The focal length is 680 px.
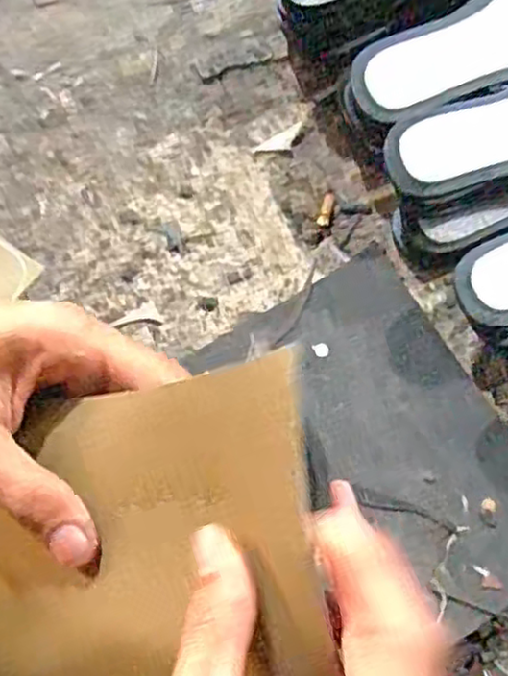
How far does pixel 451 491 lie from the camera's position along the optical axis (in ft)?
1.681

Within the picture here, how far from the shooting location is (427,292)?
57.8 centimetres

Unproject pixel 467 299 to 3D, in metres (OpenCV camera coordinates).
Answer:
(0.163, -0.026, 0.518)

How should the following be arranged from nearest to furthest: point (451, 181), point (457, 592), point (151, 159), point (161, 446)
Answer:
point (161, 446), point (457, 592), point (451, 181), point (151, 159)

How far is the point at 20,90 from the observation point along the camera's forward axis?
644 millimetres

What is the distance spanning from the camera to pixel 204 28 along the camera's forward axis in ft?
2.122

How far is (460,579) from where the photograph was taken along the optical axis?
48.2cm

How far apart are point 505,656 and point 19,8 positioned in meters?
0.729

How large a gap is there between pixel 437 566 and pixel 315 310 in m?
0.222

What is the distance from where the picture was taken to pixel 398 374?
554mm

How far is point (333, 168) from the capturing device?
622 mm

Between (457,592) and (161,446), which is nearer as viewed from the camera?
(161,446)

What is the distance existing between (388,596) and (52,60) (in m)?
0.617

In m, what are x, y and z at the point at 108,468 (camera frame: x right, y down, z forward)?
(-0.052, 0.049, 0.246)

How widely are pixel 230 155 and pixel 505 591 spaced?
42.3 cm

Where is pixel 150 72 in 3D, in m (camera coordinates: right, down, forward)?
(-0.089, -0.226, 0.636)

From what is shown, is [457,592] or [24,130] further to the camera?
[24,130]

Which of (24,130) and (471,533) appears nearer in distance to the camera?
(471,533)

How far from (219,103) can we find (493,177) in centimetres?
24.6

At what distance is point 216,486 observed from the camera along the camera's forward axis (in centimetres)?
22.1

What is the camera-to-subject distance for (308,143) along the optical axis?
2.038 feet

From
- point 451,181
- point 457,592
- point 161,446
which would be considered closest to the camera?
point 161,446

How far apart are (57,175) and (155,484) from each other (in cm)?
43.7
